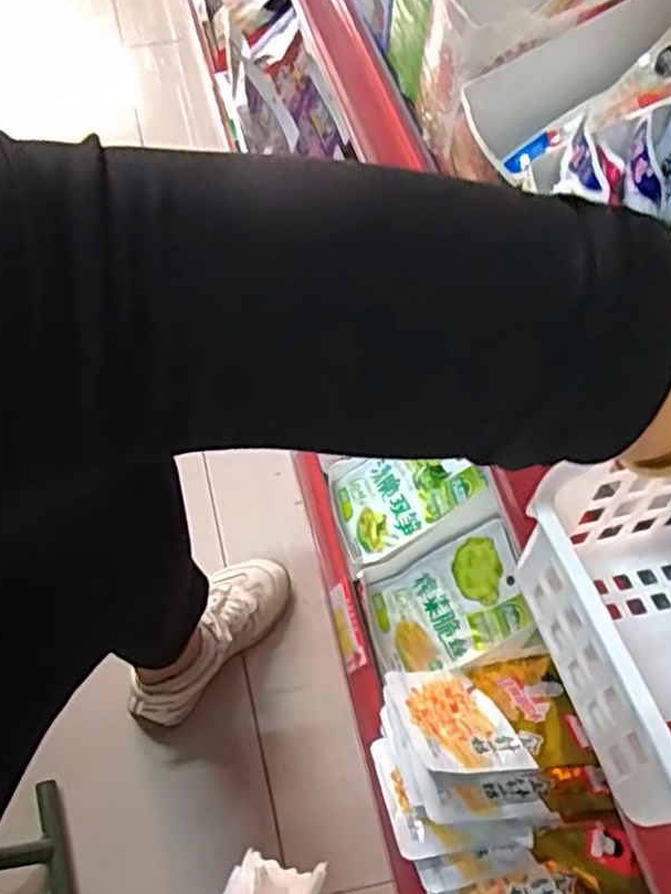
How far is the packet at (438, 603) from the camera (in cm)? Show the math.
Edge pixels: (372, 637), (516, 563)
Actual span ~ 14.2 cm
Apparent span = sqrt((516 - 372)**2 + (637 - 563)**2) = 162 px
Focal length ~ 750 px
Depth = focal length * actual span / apparent span = 750 * 14.2 / 162 = 65.7 cm
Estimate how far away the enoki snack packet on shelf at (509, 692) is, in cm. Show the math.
Edge pixels: (409, 688), (596, 761)
Actual span ~ 15.5 cm
Apparent span = sqrt((596 - 409)**2 + (761 - 688)**2) = 201 px
Depth = focal length * actual span / apparent span = 750 * 15.5 / 201 = 57.8 cm
